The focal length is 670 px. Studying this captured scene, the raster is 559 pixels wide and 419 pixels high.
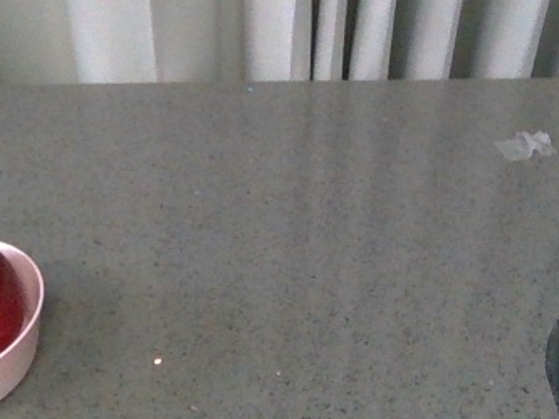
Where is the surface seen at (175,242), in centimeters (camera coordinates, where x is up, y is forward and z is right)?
(-2.4, 48.7, -7.7)

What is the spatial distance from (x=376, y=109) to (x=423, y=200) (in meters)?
0.17

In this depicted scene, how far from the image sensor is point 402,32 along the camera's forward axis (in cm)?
71.6

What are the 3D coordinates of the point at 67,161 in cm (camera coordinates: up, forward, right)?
(4.2, 57.3, -18.6)

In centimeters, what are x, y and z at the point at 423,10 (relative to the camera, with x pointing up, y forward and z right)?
(20.5, 69.5, 14.7)

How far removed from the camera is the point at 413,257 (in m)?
0.49

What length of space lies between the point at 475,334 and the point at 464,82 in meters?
0.40

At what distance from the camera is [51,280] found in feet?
1.46

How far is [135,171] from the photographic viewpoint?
0.56 m

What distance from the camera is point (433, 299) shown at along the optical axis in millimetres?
452

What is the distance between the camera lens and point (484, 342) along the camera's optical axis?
42.2 centimetres

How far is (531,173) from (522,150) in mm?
41

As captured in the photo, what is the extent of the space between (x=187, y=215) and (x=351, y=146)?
182 millimetres

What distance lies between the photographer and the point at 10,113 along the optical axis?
645 millimetres

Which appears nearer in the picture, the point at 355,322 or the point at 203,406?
the point at 203,406

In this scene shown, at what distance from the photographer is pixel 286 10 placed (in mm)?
672

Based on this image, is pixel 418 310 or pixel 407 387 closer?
pixel 407 387

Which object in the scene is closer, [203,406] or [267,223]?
[203,406]

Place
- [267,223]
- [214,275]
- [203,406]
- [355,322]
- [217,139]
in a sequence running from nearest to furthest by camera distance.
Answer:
[203,406] → [355,322] → [214,275] → [267,223] → [217,139]

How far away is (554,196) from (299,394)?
0.30m

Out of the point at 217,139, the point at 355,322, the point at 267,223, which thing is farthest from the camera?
the point at 217,139

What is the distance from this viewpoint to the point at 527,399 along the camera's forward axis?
38.9cm

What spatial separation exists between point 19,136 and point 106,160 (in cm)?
9.9
